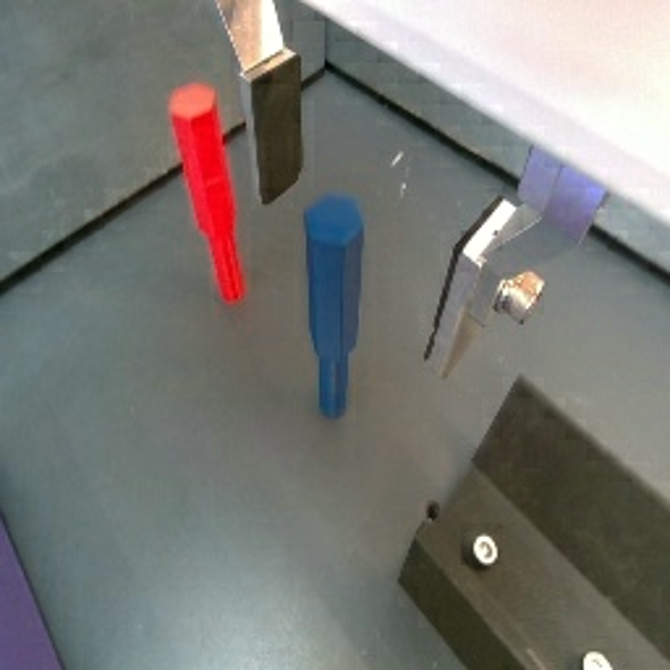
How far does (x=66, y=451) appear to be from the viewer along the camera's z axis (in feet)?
0.717

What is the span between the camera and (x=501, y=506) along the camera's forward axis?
196 mm

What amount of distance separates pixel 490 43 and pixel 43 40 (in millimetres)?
324

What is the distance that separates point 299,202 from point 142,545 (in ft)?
0.670

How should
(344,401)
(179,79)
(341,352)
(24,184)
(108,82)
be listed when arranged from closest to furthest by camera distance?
(341,352) < (344,401) < (24,184) < (108,82) < (179,79)

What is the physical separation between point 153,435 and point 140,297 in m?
0.082

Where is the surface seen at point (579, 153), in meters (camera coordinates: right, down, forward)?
(0.041, -0.022, 0.065)

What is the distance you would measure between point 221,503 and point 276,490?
0.028m

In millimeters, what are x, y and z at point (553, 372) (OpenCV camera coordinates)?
(133, 15, 239)

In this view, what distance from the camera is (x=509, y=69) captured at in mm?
68

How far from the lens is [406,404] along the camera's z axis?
23.0cm

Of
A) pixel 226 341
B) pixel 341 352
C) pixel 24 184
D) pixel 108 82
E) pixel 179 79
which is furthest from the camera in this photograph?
pixel 179 79

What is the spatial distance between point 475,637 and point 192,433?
0.154 meters

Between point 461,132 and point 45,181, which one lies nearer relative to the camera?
point 45,181

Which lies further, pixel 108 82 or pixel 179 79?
pixel 179 79

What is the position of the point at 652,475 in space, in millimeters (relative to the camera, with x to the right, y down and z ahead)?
(168, 53, 209)

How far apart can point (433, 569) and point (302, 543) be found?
0.228 feet

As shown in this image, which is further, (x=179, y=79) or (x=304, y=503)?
(x=179, y=79)

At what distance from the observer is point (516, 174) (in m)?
0.312

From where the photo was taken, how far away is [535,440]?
18.9 centimetres

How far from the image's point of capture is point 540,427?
188 mm

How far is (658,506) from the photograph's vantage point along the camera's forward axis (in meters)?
0.165

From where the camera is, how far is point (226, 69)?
0.346 m
